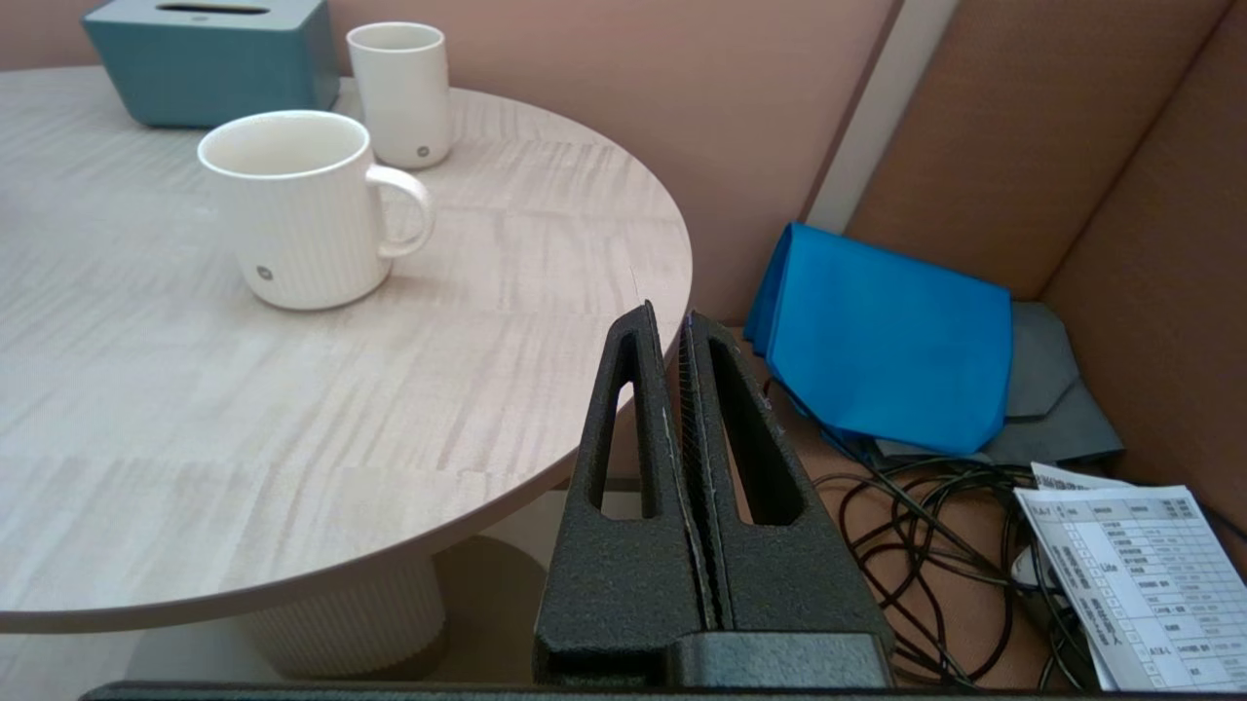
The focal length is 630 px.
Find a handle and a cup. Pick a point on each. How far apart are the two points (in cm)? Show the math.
Handle: at (383, 176), depth ≈ 36.3 cm
Cup: at (314, 271), depth ≈ 36.5 cm
Difference across the image ≈ 6.9 cm
Depth difference = 36.5 − 36.3 = 0.2 cm
Total distance = √(difference across the image² + depth difference²) = √(6.9² + 0.2²) = 6.9 cm
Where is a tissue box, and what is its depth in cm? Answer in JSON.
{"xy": [214, 61], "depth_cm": 51.8}
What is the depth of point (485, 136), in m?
0.590
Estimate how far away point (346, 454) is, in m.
0.314
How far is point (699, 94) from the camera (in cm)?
71.5
